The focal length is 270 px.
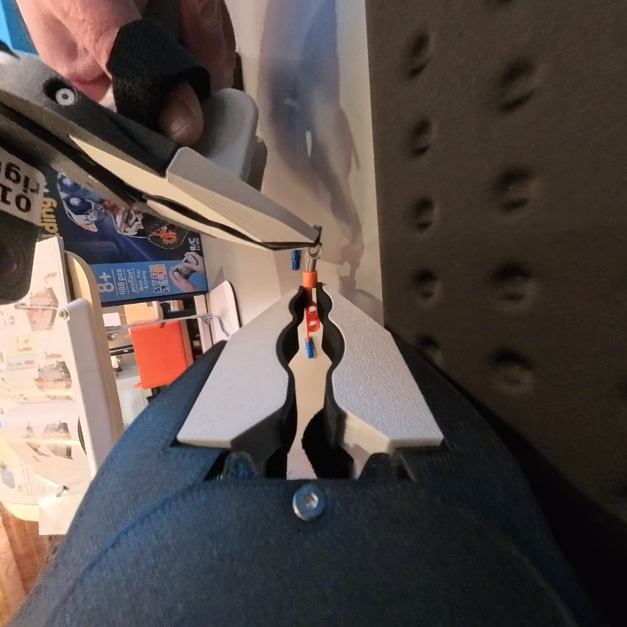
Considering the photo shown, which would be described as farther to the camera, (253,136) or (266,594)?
(253,136)

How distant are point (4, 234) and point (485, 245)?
0.691 ft

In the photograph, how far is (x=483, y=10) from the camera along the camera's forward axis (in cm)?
6.2

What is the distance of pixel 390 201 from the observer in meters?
0.094

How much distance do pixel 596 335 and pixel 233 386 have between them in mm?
84

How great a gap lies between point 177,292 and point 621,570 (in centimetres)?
53.0

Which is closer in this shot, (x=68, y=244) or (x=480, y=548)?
(x=480, y=548)

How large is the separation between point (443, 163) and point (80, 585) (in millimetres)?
114

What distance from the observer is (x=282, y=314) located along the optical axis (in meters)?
0.108

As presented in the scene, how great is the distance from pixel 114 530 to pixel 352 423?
0.168ft

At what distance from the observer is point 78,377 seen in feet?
0.938

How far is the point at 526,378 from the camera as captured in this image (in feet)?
0.214

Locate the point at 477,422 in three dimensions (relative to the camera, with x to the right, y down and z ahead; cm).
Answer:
(4.1, 2.7, 6.7)

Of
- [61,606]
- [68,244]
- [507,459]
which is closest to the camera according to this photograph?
[61,606]

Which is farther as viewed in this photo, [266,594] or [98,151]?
[98,151]

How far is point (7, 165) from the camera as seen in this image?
0.135 meters

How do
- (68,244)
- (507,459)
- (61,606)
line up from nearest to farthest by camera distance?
(61,606)
(507,459)
(68,244)

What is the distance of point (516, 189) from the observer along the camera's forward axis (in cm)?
6.1

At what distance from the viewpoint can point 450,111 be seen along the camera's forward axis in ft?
0.233

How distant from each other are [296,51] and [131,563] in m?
0.226

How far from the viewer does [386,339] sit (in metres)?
0.095

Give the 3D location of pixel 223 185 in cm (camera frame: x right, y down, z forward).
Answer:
(-3.7, -5.2, 11.0)

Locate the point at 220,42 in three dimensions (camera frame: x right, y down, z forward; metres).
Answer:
(-0.047, -0.136, 0.136)
